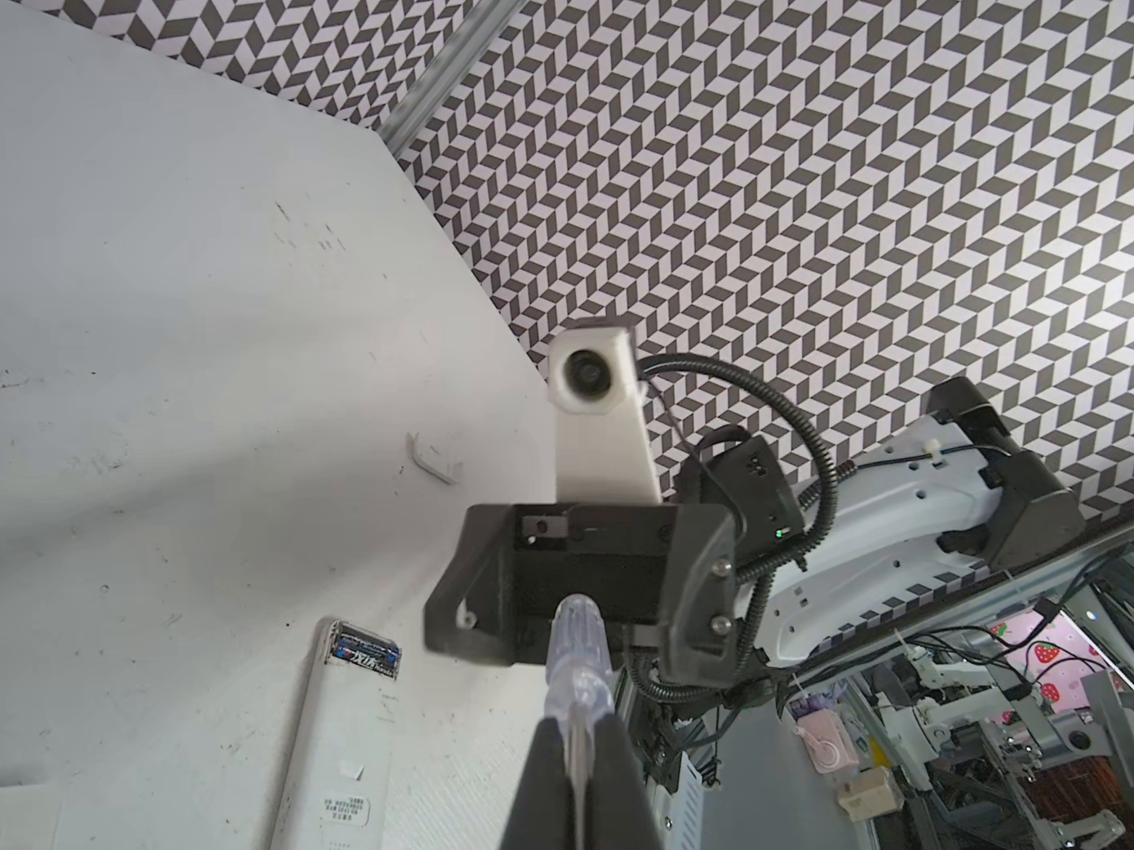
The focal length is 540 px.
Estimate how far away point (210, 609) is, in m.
0.29
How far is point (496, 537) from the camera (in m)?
0.22
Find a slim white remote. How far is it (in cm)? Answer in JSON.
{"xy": [335, 784], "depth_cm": 29.1}
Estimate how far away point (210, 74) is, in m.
0.56
